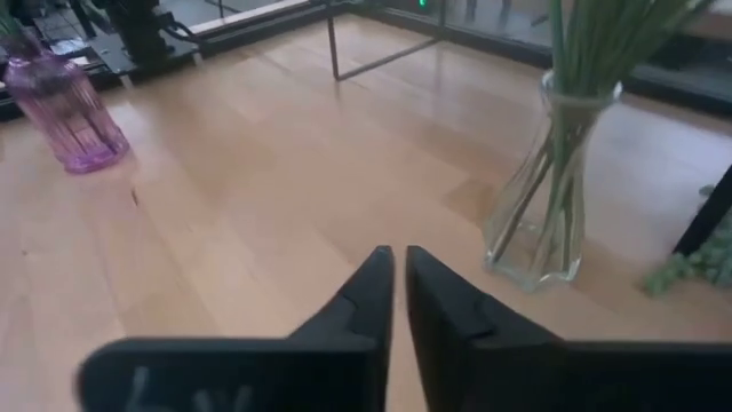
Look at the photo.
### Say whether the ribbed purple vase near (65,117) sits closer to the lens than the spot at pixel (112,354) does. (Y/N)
N

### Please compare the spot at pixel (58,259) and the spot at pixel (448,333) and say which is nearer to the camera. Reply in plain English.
Going with the spot at pixel (448,333).

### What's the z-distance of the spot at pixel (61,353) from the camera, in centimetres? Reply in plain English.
23.2cm from the camera.

